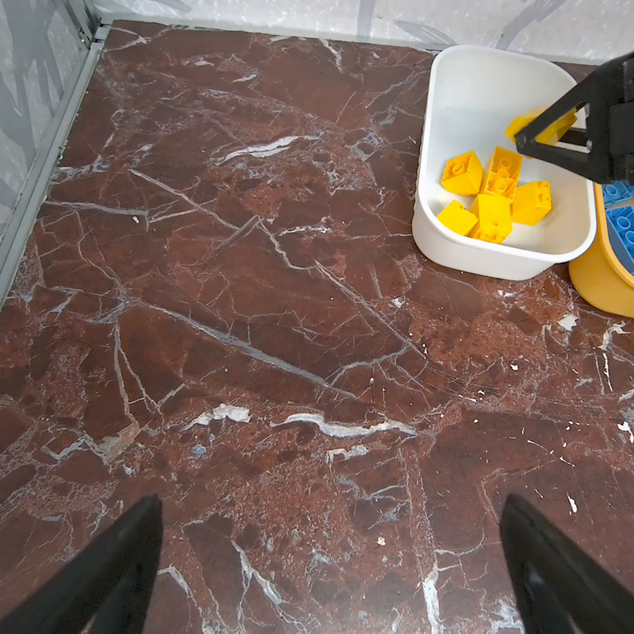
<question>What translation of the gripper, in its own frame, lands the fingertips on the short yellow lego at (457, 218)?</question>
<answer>13.0 cm right; 1.0 cm up; 29.1 cm forward.</answer>
